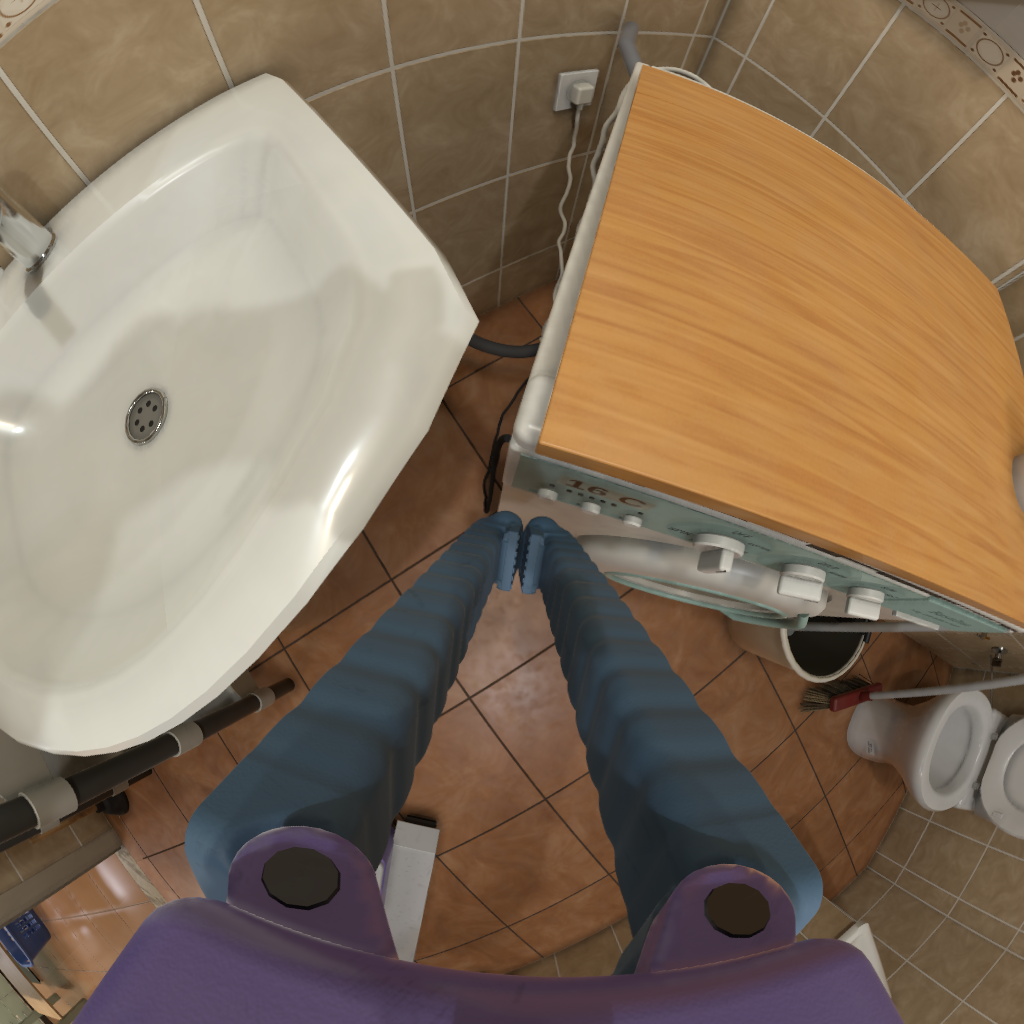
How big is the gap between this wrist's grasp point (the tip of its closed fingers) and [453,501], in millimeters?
786

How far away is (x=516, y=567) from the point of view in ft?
0.980

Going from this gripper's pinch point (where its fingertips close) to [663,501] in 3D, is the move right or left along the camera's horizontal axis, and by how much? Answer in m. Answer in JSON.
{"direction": "right", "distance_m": 0.084}

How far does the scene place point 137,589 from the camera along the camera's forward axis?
10.66 inches

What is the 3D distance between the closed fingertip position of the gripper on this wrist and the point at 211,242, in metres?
0.428

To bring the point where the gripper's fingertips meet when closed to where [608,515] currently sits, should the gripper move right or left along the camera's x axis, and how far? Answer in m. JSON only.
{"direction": "right", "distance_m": 0.068}

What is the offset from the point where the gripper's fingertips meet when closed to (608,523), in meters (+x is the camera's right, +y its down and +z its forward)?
(0.089, -0.015, 0.130)

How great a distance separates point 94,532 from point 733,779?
501 millimetres

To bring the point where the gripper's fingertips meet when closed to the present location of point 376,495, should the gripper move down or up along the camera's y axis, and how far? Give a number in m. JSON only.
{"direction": "up", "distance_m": 0.034}

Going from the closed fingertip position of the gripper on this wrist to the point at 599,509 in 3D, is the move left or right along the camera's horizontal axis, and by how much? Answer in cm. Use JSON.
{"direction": "right", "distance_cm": 5.5}

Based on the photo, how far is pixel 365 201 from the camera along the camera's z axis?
0.793 feet

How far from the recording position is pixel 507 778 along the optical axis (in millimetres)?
978

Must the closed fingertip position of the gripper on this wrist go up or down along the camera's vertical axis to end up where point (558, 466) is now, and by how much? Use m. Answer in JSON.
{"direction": "up", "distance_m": 0.052}

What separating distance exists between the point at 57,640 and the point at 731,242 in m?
0.602

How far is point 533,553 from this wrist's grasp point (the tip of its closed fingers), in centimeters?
3.5

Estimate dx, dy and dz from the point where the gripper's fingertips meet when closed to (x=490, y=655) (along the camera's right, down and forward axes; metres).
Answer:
(-0.057, 0.314, 0.721)

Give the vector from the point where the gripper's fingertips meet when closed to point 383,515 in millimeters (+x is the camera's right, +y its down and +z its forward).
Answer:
(-318, -18, 754)

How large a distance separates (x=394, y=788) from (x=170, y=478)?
0.374 meters

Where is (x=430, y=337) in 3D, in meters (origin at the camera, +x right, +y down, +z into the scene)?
(-0.044, -0.095, 0.228)

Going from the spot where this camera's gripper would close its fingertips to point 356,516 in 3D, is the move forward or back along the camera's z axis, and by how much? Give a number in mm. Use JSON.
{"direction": "back", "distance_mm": 89}
